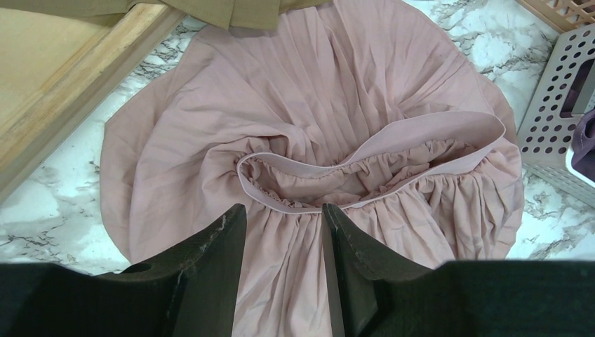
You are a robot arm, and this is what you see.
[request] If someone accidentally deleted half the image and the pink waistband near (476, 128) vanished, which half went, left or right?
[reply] right
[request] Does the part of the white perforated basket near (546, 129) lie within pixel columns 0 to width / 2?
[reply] no
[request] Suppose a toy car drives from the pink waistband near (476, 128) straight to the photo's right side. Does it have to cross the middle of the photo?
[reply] no
